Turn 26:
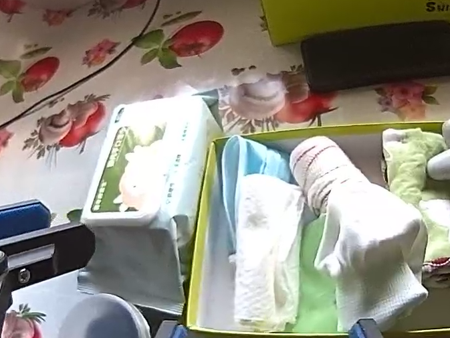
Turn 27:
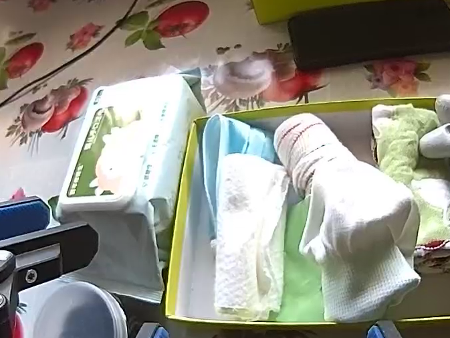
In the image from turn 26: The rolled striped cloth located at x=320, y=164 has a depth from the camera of twenty-eight centimetres.
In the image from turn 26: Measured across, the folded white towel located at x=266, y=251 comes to four centimetres.
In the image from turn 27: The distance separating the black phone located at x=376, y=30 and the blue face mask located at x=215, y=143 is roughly nineteen centimetres.
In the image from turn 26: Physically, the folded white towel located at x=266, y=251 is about ten centimetres in length.
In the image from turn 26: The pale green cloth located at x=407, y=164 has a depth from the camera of twenty-seven centimetres.
